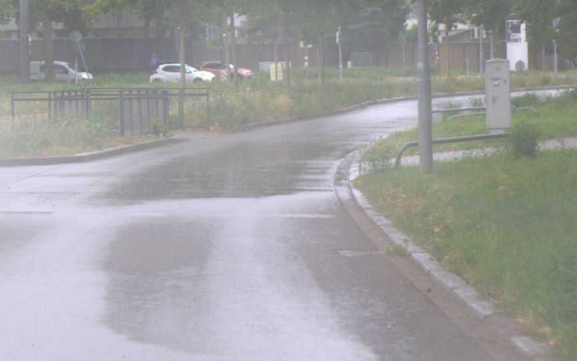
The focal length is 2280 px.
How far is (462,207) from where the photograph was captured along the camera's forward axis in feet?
73.0

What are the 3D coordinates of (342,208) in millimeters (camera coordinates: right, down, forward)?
(590, 299, 24911)

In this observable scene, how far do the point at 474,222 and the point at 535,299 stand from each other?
7116mm

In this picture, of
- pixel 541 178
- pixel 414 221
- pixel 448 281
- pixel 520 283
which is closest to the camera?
pixel 520 283

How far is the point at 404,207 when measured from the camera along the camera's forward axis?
2385 cm

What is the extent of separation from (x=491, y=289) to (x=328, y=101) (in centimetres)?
4612

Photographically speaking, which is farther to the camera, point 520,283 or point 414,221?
point 414,221

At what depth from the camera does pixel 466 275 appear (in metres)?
16.7

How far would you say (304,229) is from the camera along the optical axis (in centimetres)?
2171

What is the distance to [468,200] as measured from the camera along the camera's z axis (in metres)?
22.5

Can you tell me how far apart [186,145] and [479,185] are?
18.6 metres

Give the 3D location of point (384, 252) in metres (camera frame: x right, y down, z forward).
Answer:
(0.80, 0.60, 19.30)

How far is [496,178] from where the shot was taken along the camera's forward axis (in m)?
24.9

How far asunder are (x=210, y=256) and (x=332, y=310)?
4.01 metres

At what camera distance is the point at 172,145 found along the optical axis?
139ft

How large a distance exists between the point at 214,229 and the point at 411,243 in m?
2.33

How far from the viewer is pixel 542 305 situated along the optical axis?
13464mm

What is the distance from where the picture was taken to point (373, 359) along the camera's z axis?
12.4 metres

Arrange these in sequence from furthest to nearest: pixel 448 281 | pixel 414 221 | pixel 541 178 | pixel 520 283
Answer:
pixel 541 178 → pixel 414 221 → pixel 448 281 → pixel 520 283

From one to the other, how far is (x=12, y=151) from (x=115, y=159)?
2.55 m

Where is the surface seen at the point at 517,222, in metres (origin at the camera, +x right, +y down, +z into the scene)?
(1.95, 0.35, 19.66)

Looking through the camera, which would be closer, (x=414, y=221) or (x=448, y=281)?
(x=448, y=281)
